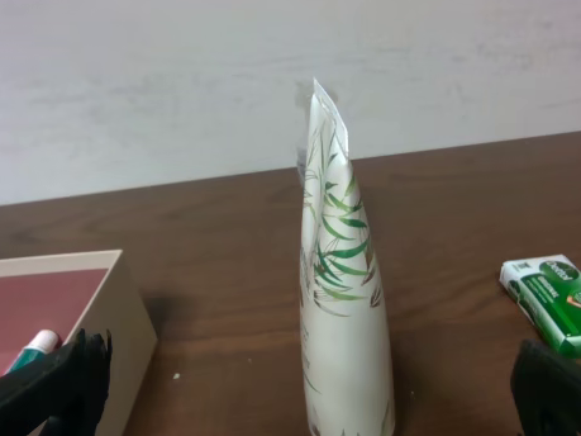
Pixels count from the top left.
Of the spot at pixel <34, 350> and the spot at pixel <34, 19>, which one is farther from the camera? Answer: the spot at pixel <34, 19>
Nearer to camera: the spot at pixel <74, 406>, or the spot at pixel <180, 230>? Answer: the spot at pixel <74, 406>
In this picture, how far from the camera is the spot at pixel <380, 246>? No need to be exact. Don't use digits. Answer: forty-two centimetres
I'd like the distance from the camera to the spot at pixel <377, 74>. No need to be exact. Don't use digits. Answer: fifty-four centimetres
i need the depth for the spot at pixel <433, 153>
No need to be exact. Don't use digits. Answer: fifty-nine centimetres
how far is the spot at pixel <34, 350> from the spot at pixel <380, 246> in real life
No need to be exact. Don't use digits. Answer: thirty-one centimetres
